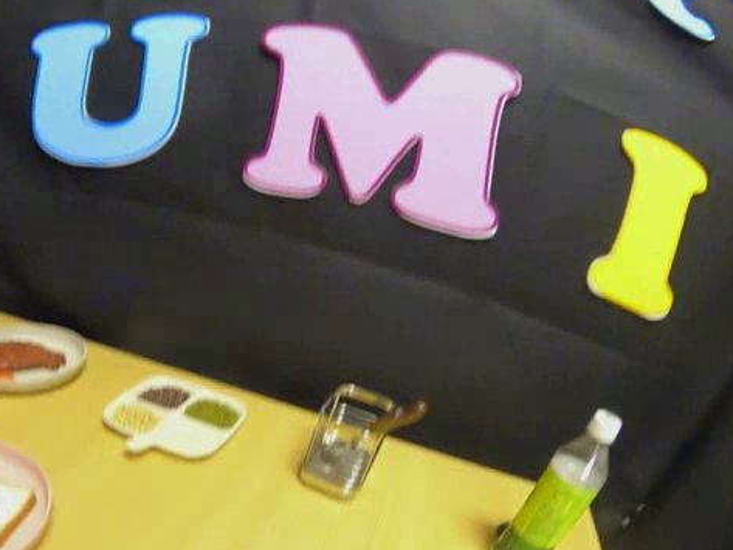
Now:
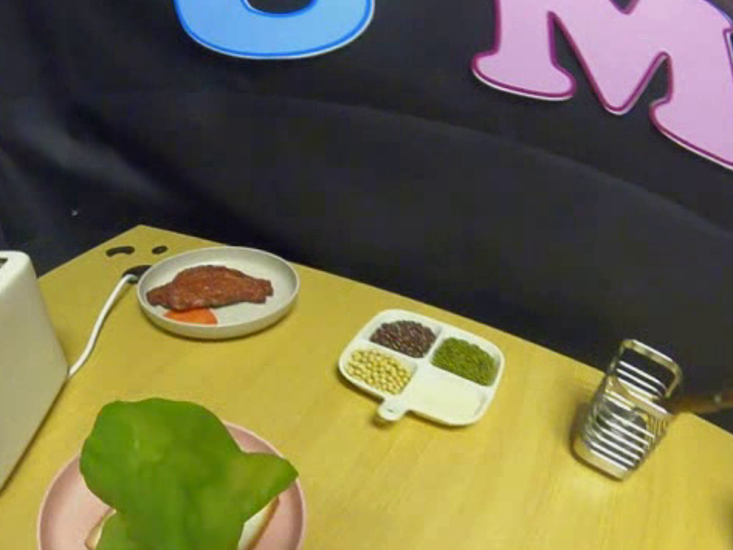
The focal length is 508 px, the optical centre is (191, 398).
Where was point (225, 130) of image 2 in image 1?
[49, 224]
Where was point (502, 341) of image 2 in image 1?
[248, 400]
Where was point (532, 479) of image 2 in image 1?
[259, 497]
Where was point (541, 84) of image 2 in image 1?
[297, 182]
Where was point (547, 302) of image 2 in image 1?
[299, 369]
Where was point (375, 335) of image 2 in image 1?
[140, 394]
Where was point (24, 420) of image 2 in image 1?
out of view
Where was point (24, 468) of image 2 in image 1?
out of view
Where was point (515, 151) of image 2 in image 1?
[272, 242]
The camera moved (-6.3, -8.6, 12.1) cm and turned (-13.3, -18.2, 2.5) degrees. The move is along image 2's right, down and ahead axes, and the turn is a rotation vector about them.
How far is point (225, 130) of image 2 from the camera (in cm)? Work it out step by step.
Same point in image 1: (49, 224)
Lens distortion: too large to triangulate
Depth: about 64.2 cm
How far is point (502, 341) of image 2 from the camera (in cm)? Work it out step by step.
Same point in image 1: (248, 400)
Lens distortion: too large to triangulate
Depth: about 51.7 cm
